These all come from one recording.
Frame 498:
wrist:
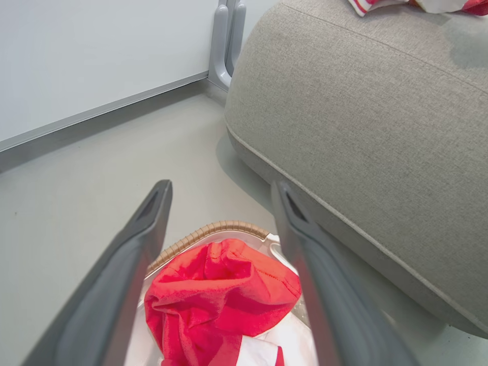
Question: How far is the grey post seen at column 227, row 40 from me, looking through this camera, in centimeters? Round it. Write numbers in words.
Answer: Sixty-three centimetres.

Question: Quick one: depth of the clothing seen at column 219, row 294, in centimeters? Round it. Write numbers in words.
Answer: Twenty-two centimetres.

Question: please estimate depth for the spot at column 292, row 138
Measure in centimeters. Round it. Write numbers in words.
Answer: Thirty-seven centimetres.

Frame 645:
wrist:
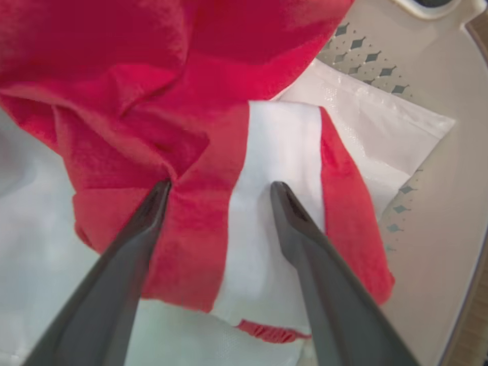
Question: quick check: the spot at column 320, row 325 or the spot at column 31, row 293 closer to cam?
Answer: The spot at column 320, row 325.

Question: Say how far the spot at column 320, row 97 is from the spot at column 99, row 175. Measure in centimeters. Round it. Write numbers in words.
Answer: Fourteen centimetres.

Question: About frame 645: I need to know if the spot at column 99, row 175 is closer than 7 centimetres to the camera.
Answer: Nope.

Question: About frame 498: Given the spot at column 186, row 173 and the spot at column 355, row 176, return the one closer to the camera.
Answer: The spot at column 355, row 176.

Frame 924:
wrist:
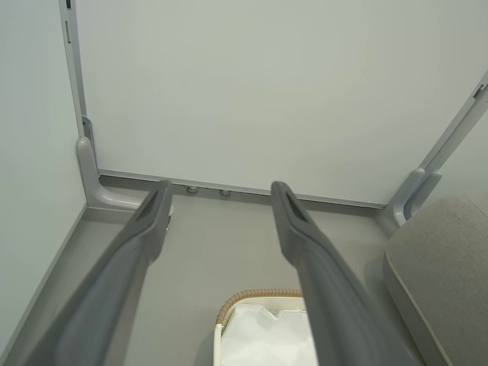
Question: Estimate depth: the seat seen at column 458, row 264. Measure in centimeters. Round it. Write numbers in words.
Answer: Forty-eight centimetres.

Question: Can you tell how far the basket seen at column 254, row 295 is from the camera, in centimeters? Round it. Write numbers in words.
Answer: Forty-three centimetres.

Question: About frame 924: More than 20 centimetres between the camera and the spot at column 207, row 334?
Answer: Yep.

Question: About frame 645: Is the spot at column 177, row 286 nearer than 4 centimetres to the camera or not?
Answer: Nope.

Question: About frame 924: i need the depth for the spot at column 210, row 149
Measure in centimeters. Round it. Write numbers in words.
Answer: Sixty-seven centimetres.

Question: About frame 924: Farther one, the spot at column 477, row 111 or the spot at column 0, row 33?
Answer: The spot at column 477, row 111.

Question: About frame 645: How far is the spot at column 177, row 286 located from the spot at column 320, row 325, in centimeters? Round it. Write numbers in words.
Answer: Five centimetres.

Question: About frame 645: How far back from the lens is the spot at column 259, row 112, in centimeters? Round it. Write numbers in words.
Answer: Eleven centimetres.

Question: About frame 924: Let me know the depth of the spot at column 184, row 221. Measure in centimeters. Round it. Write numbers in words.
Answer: Seventy centimetres.

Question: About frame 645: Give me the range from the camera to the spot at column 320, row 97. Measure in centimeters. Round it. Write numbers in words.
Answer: Sixteen centimetres.

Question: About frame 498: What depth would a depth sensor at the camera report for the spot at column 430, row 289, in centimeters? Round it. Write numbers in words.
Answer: Thirty-five centimetres.

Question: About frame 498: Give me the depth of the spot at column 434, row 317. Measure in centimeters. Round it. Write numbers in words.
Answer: Forty-four centimetres.

